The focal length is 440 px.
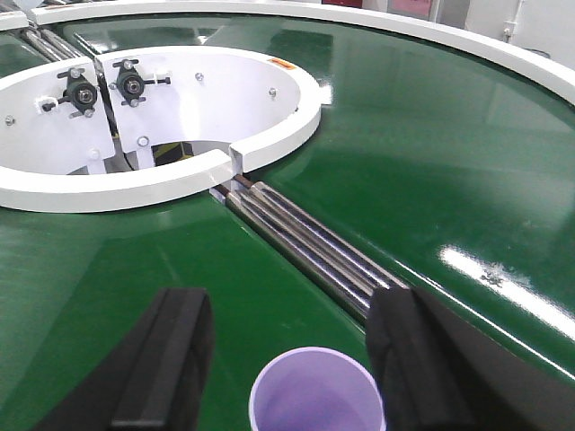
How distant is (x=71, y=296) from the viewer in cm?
45.4

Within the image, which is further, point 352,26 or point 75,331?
point 352,26

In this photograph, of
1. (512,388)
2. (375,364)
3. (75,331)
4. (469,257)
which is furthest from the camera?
(469,257)

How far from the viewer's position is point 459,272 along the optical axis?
0.49 meters

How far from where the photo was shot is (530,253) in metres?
0.52

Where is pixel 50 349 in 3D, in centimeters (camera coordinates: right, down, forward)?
(-21.3, 13.6, 40.4)

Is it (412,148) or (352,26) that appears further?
(352,26)

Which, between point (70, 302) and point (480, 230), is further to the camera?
point (480, 230)

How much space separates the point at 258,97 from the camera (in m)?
1.01

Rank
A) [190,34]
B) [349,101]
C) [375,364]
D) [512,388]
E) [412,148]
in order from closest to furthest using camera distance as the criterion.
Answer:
[512,388] < [375,364] < [412,148] < [349,101] < [190,34]

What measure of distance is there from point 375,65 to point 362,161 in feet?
1.54

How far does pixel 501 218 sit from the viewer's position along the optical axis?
0.57 m

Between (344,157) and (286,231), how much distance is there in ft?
0.68

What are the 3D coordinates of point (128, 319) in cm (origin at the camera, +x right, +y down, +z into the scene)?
(-15.4, 11.6, 43.3)

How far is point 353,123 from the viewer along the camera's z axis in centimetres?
80.4

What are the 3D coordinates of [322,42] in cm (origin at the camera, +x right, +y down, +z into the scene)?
(9.8, -43.0, 121.9)

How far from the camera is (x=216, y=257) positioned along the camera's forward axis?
507 mm

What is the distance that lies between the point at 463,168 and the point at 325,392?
0.48 m

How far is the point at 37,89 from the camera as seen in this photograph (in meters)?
0.88

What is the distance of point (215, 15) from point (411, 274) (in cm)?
122.8

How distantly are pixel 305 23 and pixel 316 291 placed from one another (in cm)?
110.9

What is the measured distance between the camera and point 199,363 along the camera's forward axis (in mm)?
103

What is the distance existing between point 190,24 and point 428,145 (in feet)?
3.03
